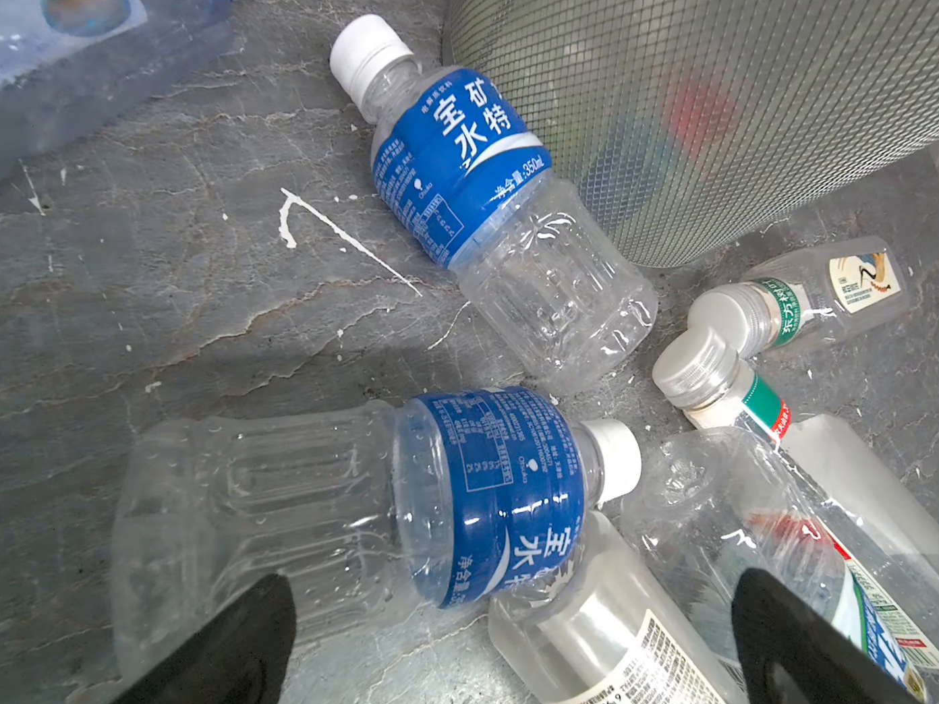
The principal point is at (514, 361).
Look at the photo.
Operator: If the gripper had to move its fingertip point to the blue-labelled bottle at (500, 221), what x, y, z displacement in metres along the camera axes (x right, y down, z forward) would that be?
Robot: -0.005, -0.095, 0.076
